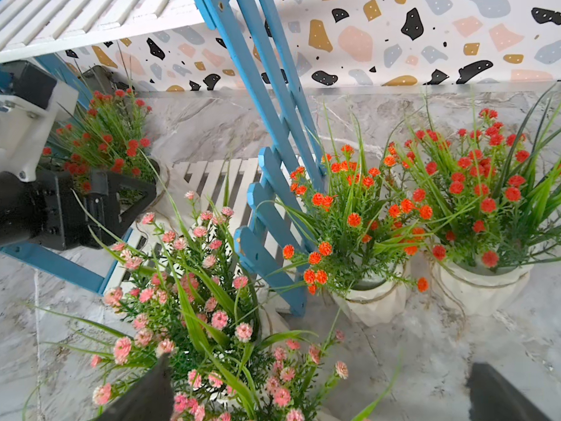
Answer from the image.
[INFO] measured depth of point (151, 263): 33.7 centimeters.
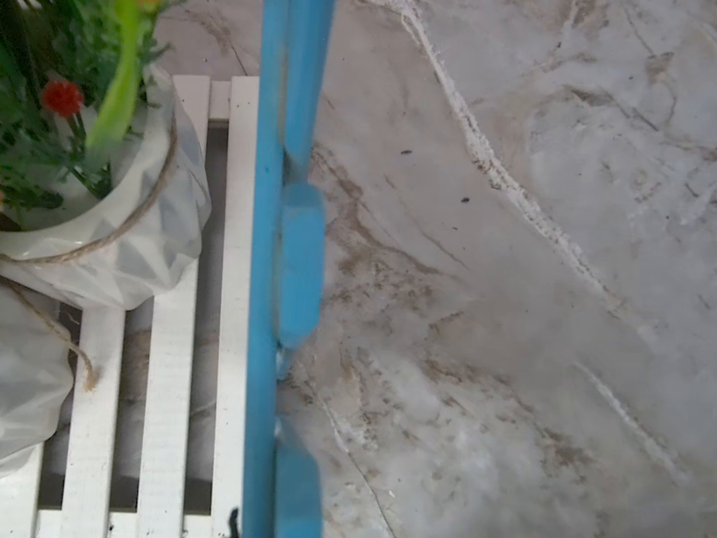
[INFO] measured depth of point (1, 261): 13.8 centimeters.
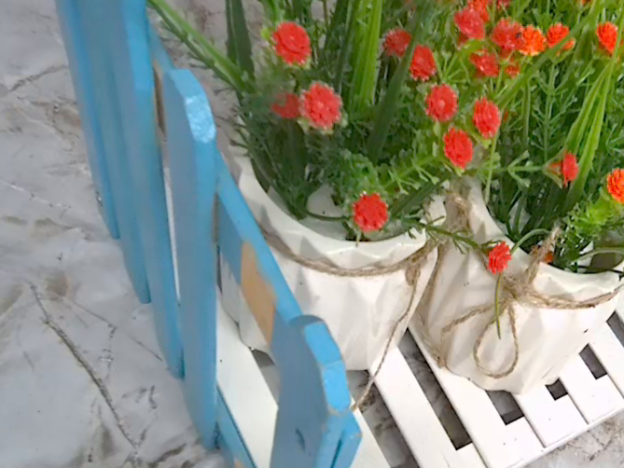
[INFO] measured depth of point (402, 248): 23.8 centimeters.
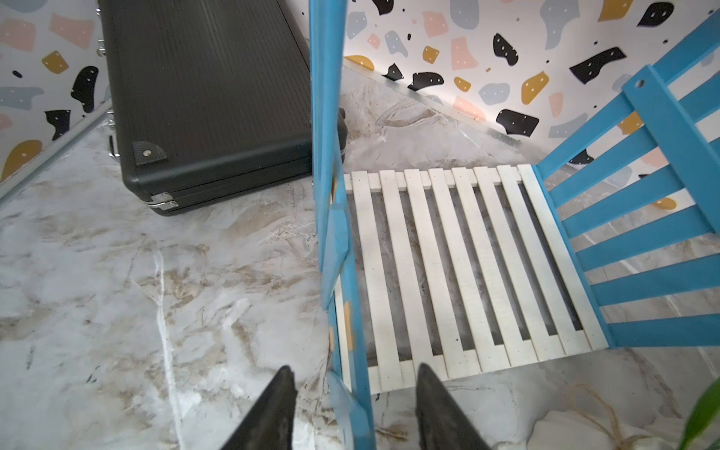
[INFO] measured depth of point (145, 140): 21.9 centimeters.
